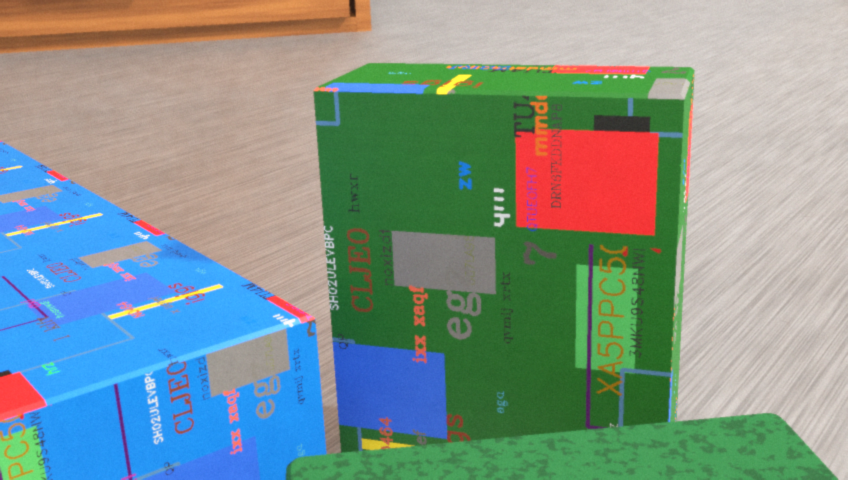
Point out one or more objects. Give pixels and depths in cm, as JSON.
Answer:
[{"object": "box", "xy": [503, 247], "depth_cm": 20.1}]

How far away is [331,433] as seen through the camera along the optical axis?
0.822ft

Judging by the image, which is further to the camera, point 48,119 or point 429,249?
point 48,119

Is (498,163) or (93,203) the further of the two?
(93,203)

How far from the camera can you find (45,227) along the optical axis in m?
0.248

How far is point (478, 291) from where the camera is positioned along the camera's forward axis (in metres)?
0.206

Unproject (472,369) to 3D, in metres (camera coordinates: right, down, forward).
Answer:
(0.010, 0.028, 0.212)

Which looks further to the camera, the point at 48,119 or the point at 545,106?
the point at 48,119

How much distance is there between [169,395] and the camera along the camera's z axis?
0.174m

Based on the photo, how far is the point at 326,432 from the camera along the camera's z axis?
25.1cm

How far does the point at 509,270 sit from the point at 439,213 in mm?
19

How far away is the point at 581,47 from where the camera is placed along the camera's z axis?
2.764 ft

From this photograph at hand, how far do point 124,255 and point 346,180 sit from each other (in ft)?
0.190

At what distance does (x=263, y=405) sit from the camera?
0.187 m

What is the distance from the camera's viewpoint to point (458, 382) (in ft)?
0.703

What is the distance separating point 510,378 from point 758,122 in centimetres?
39.6

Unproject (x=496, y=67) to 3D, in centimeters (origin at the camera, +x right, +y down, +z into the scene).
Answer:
(1.6, -3.8, 21.6)

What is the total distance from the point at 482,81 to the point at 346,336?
6.4cm
